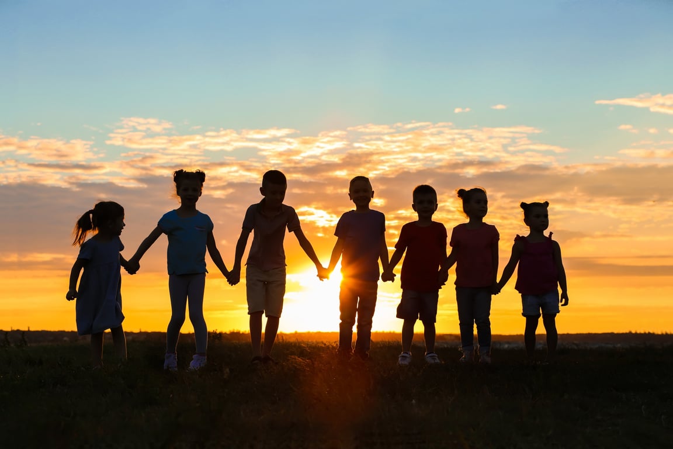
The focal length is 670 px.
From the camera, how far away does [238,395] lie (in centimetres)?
771

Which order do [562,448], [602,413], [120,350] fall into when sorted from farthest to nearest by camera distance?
[120,350] → [602,413] → [562,448]

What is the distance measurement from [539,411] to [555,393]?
50.2 inches

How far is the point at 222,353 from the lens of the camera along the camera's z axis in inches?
474

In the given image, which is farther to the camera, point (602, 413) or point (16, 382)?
point (16, 382)

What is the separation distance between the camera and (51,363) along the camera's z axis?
35.7ft

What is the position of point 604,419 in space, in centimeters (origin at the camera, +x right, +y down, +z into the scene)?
(293, 213, 732)

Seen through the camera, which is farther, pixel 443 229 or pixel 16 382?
pixel 443 229

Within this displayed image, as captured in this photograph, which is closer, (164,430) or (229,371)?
(164,430)

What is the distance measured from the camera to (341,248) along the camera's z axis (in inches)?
438

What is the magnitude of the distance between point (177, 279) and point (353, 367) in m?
3.14

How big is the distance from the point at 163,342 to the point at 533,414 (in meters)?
9.68

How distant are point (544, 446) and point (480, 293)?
17.5ft

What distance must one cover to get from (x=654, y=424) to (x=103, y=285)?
812cm

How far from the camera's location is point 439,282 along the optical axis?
1137 cm

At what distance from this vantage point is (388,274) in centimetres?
1112

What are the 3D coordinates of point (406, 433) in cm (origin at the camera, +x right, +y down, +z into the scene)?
(65, 194, 623)

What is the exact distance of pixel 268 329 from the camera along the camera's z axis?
10.7m

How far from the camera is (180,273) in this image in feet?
33.4

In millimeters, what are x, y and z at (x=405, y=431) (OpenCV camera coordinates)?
(649, 1936, 6277)

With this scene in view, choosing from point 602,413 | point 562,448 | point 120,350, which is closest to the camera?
point 562,448

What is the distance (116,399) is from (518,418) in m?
4.60

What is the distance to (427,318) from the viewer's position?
1140cm
